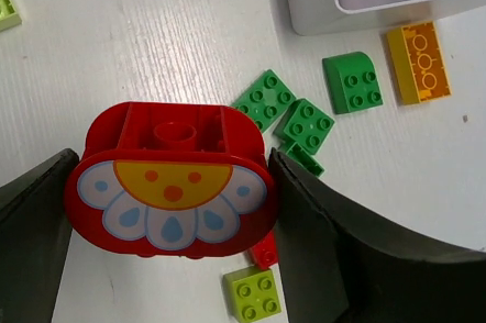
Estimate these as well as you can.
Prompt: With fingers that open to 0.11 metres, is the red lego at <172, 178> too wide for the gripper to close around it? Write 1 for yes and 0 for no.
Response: 0

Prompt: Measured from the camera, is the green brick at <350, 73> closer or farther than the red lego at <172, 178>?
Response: farther

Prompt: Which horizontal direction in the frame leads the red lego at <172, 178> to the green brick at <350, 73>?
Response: right

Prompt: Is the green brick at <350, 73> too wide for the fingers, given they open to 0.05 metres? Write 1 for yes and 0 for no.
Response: 0

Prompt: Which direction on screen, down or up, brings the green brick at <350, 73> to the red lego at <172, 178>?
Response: down

